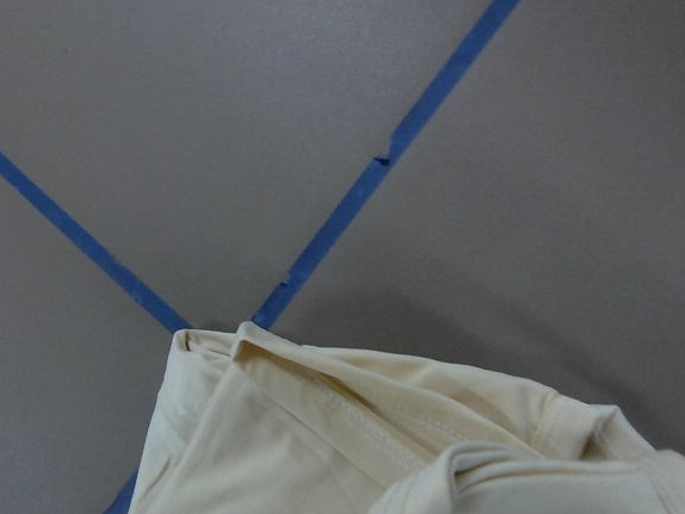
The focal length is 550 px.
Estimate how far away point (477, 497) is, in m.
0.173
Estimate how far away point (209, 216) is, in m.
0.277
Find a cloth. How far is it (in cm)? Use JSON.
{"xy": [291, 456], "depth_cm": 24.3}
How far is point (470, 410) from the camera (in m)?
0.223
